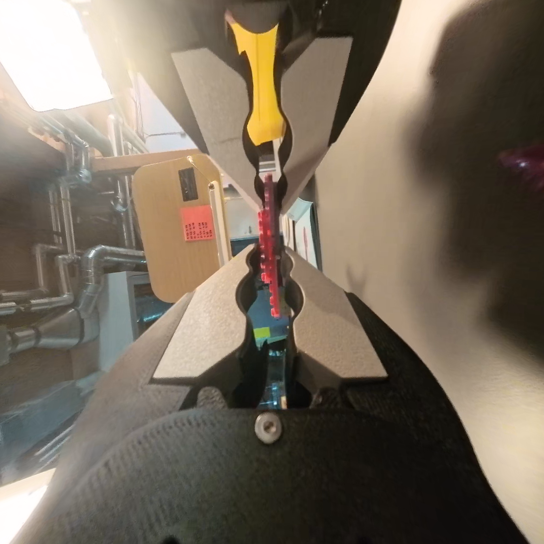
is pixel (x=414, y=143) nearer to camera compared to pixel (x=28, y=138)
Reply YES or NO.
YES.
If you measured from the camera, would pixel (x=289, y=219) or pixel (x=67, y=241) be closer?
Pixel (x=289, y=219).
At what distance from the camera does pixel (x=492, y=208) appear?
7.4 centimeters.
